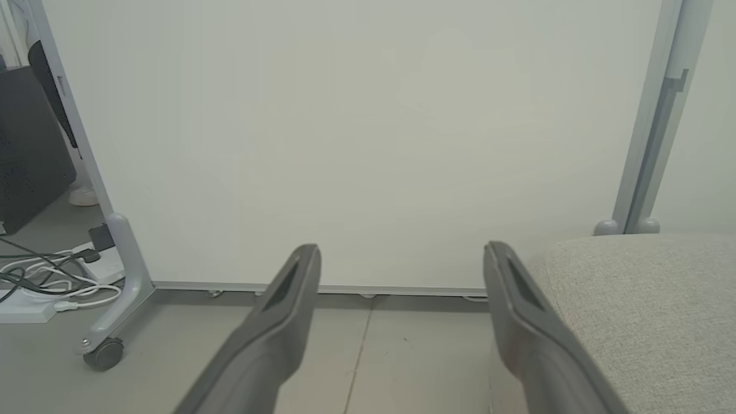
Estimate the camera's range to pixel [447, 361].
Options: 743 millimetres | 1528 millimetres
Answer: 743 millimetres
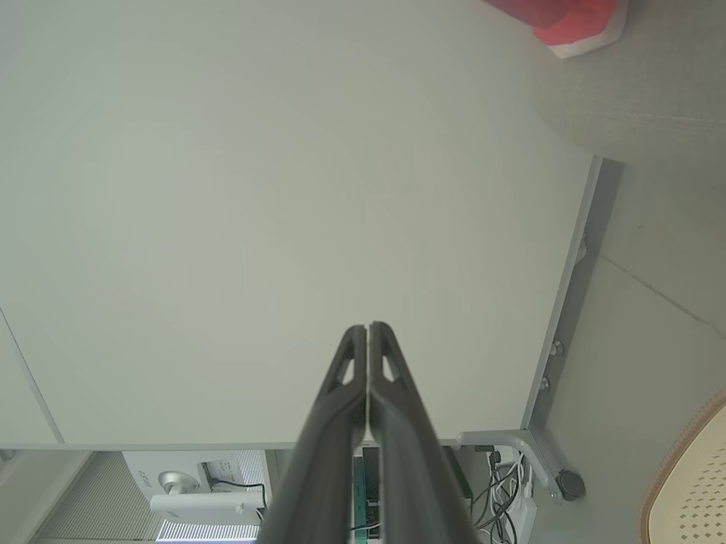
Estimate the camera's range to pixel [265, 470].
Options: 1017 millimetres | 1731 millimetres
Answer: 1017 millimetres
